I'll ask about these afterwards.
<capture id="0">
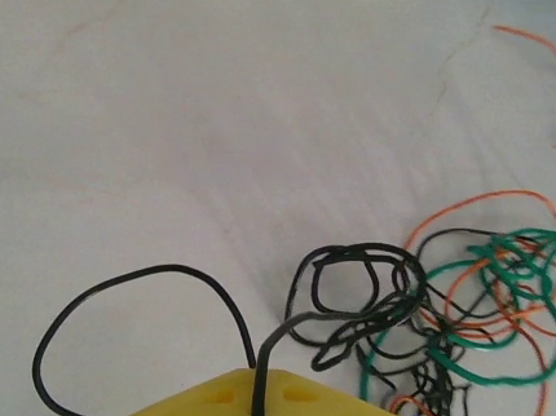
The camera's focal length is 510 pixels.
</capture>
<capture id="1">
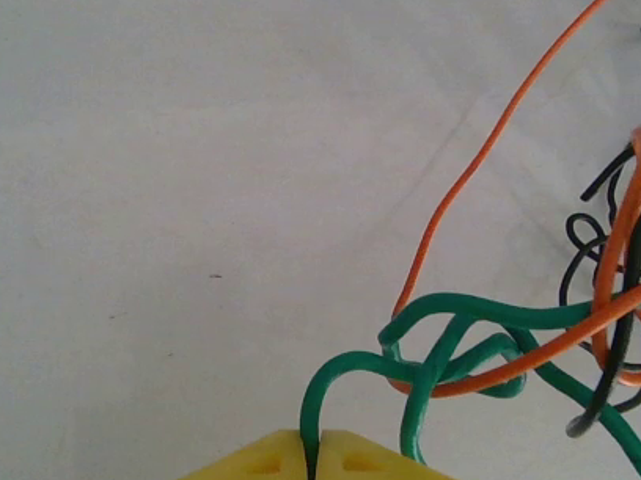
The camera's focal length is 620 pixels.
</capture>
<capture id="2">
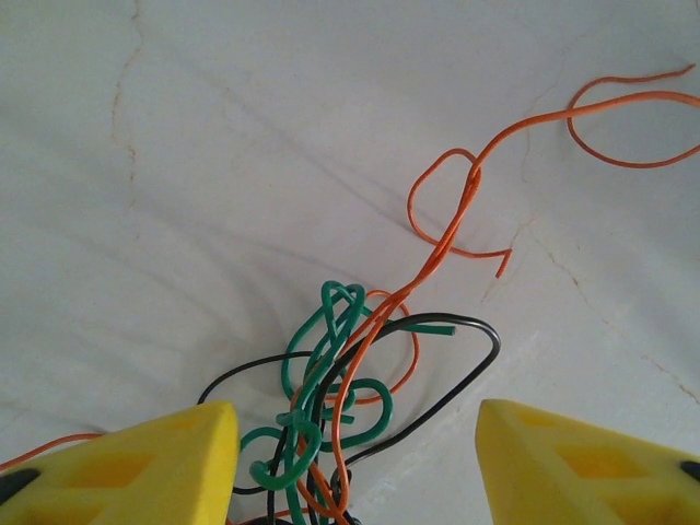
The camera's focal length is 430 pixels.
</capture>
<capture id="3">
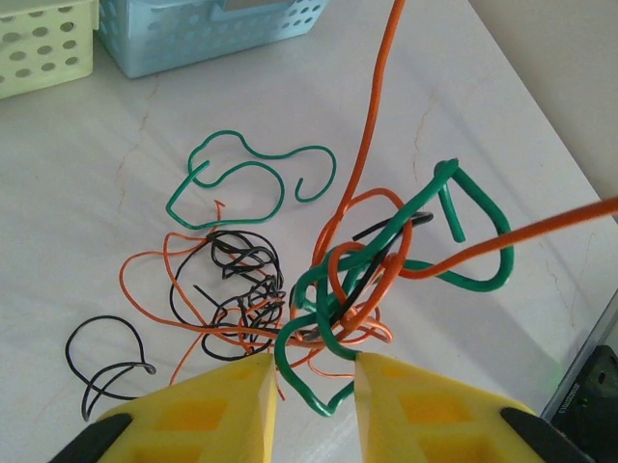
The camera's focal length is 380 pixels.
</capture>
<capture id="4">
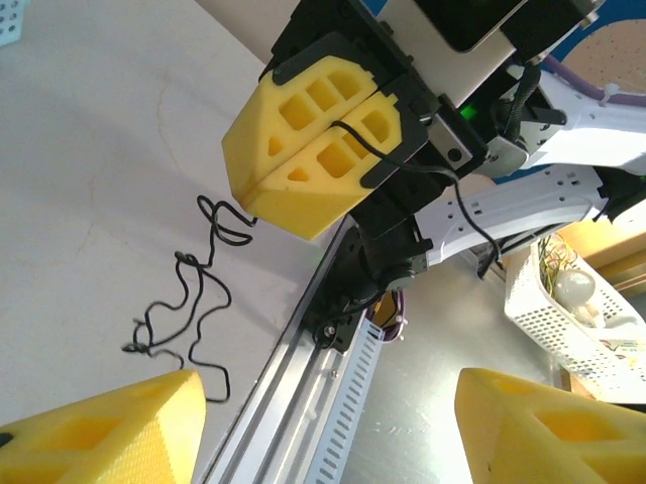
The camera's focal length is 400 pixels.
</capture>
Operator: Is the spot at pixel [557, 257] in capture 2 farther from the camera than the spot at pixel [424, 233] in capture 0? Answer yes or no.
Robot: No
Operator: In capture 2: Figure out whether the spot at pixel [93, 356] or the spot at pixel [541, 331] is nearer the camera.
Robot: spot at pixel [93, 356]
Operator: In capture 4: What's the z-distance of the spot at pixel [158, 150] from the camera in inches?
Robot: 19
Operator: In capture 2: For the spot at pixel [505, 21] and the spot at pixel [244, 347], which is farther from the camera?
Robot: spot at pixel [505, 21]
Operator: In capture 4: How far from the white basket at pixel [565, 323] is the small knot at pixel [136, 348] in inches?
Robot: 26
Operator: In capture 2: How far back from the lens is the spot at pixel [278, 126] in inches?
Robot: 7
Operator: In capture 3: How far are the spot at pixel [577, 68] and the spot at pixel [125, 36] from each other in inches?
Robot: 22
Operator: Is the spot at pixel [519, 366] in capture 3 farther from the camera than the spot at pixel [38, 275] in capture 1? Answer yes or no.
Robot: Yes
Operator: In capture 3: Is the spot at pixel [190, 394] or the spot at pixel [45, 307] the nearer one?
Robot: spot at pixel [190, 394]
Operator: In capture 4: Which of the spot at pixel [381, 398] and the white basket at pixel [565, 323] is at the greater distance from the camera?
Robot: white basket at pixel [565, 323]
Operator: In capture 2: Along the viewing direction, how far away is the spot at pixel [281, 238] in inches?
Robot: 7
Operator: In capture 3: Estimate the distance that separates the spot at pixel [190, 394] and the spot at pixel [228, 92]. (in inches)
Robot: 12
